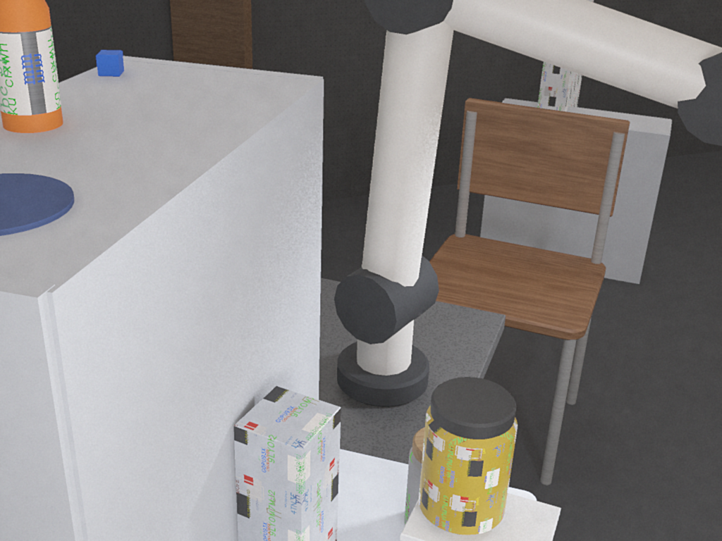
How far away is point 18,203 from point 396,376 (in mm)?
668

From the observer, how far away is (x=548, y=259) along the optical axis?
229.4 centimetres

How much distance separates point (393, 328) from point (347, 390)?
5.13 inches

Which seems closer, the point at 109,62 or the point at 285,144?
the point at 285,144

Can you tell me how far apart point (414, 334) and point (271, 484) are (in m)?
0.563

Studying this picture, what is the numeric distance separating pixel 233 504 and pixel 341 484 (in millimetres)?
216

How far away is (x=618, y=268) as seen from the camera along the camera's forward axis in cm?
319.0

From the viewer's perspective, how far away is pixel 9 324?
1.519ft

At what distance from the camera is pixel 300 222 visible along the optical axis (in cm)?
87.3

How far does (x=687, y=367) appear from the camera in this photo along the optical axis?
2.692m

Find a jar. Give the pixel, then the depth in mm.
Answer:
(467,455), 658 mm

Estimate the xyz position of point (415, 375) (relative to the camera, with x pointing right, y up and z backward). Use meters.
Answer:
(0.073, -0.140, -1.139)

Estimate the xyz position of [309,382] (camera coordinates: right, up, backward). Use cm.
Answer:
(-6.1, -13.1, -100.1)

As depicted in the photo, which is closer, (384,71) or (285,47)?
(384,71)

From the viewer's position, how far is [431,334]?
4.267ft

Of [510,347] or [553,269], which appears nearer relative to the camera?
[553,269]

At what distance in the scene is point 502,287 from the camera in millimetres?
2139

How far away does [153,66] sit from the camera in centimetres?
89.8
